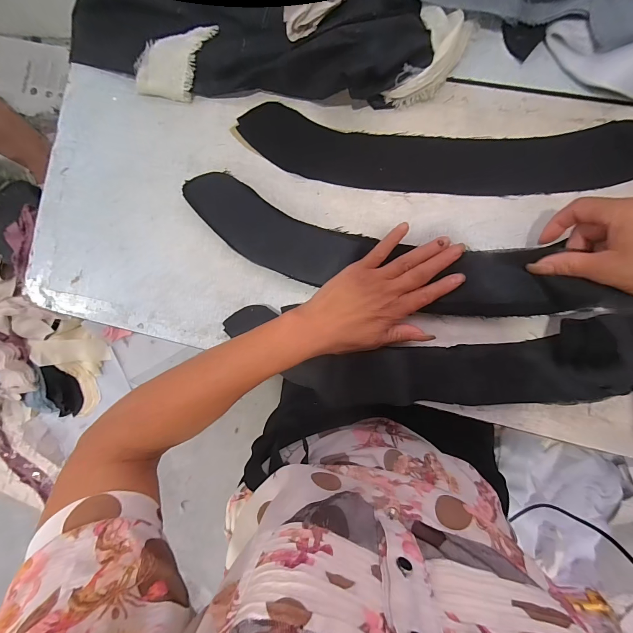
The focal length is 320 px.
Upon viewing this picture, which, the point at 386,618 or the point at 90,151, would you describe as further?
the point at 90,151

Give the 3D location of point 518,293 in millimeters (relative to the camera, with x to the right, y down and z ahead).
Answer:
(190, -22, 304)

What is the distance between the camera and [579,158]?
32.2cm

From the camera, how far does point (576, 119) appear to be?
0.33 m

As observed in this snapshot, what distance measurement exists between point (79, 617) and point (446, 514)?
25.8cm

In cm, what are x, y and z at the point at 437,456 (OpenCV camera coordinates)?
(15.2, 17.5, 40.5)

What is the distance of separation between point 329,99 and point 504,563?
44.6 centimetres

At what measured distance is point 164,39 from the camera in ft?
1.15

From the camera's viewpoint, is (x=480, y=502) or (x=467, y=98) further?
(x=480, y=502)

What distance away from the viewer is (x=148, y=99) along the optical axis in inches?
14.84

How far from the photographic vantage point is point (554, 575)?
0.62m

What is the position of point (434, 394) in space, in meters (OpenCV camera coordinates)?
(0.115, 0.076, 0.315)

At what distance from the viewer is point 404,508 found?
0.28m

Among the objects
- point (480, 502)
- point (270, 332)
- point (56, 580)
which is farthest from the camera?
point (480, 502)

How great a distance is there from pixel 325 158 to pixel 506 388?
299mm

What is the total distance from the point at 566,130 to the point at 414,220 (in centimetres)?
17.3

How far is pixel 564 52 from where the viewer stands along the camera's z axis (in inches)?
12.48

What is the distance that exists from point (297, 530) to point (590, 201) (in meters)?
0.34

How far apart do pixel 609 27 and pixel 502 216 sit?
0.18 meters

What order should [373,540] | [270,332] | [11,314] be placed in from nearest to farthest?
[373,540]
[270,332]
[11,314]

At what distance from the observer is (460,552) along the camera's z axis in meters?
0.23

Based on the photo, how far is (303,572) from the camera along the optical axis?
0.616 ft

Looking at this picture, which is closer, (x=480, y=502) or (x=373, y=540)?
(x=373, y=540)
